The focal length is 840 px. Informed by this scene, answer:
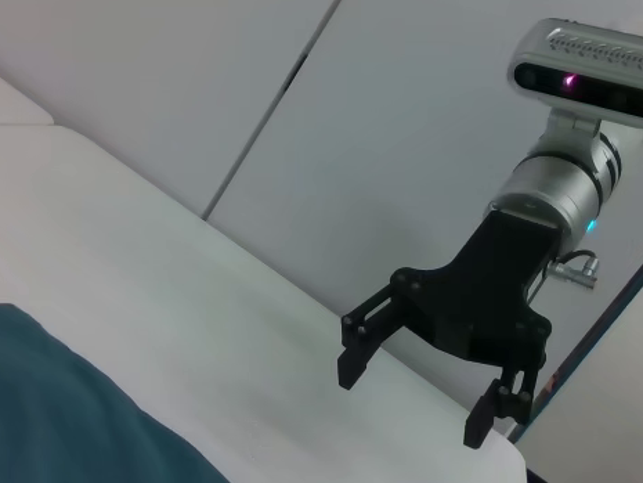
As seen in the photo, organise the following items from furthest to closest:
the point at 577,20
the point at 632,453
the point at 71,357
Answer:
the point at 632,453
the point at 577,20
the point at 71,357

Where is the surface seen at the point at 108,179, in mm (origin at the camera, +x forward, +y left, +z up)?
(816, 206, 60)

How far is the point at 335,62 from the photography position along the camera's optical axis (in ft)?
2.730

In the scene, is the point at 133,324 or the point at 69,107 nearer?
the point at 133,324

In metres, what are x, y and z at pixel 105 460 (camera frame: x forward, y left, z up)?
(0.423, 0.109, -0.111)

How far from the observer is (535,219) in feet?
1.688

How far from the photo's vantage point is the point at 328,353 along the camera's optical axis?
0.752m

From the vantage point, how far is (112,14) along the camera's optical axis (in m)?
0.872

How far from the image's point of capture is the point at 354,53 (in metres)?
0.827

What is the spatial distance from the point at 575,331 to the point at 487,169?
181 mm

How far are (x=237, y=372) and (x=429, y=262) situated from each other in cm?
30.0

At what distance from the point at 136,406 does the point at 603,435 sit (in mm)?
2026

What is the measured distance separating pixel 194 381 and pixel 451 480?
0.238m

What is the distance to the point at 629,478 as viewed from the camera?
89.65 inches

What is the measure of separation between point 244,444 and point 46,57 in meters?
0.545

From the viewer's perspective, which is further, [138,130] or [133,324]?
[138,130]

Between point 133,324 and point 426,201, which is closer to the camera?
point 133,324

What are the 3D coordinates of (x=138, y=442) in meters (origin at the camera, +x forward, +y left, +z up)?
(0.453, 0.099, -0.109)

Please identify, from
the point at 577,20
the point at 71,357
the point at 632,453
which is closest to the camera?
the point at 71,357

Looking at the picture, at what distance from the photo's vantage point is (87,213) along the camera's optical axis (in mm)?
708

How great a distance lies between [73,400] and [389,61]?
49.2 cm

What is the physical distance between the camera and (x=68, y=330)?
0.522 metres

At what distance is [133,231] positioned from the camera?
73.3 centimetres
